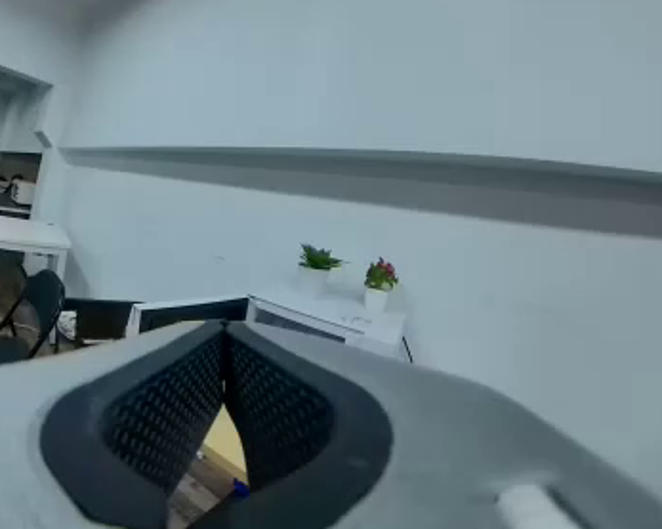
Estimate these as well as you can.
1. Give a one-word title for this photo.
Gripper
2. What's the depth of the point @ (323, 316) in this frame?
~0.82 m.
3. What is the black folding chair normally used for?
sitting on
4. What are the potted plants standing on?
The potted plants are standing on a white surface near the wall.
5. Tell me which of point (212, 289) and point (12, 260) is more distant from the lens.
Point (12, 260).
